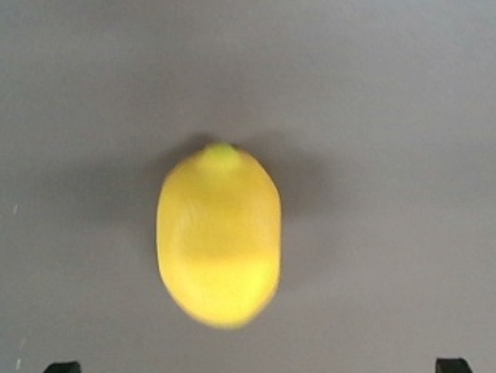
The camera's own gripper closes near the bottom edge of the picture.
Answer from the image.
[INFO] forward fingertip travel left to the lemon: 100 millimetres
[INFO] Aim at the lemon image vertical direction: Up
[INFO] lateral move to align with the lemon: 24 millimetres to the left
